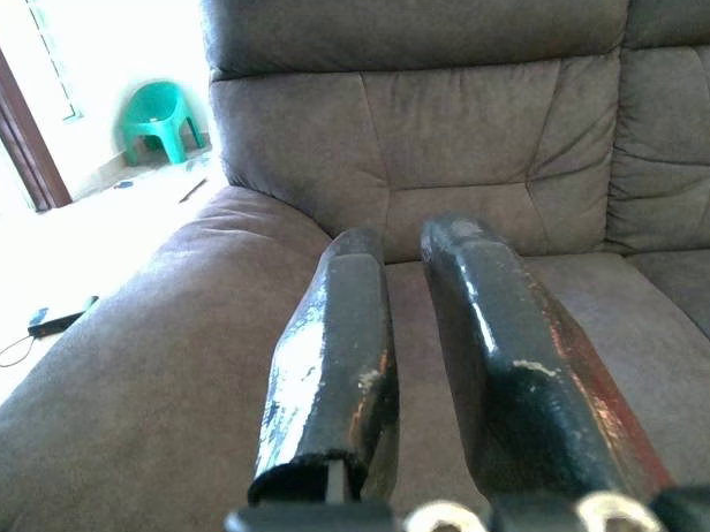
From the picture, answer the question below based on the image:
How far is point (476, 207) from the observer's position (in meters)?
0.76

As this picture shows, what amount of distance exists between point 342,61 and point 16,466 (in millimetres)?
659

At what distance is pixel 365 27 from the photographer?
699 millimetres

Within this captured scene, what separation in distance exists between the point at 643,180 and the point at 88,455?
841 mm

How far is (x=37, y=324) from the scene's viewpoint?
2.828ft

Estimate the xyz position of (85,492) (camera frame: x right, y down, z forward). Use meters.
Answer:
(-0.201, 0.169, 0.347)

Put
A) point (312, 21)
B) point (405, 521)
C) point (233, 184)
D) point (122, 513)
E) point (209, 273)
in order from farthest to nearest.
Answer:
1. point (233, 184)
2. point (312, 21)
3. point (209, 273)
4. point (122, 513)
5. point (405, 521)

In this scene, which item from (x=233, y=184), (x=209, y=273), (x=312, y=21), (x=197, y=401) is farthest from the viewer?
(x=233, y=184)

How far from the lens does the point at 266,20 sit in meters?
0.71

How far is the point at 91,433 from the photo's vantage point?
371 mm

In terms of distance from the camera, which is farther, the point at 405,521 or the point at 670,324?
the point at 670,324

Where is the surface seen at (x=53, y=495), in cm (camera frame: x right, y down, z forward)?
(-22.2, 17.0, 34.4)

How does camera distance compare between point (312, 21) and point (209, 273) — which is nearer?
point (209, 273)

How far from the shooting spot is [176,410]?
1.315 feet

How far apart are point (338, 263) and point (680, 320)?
0.69 m

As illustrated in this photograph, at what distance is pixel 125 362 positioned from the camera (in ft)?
1.41

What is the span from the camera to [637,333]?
0.58 metres

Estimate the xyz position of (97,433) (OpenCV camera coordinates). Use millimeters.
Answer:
(-207, 134, 372)

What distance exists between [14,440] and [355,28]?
26.11 inches

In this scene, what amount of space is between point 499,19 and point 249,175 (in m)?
0.47

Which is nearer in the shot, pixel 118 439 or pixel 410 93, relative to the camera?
pixel 118 439

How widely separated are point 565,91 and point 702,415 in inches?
19.94

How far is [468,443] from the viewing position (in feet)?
0.26
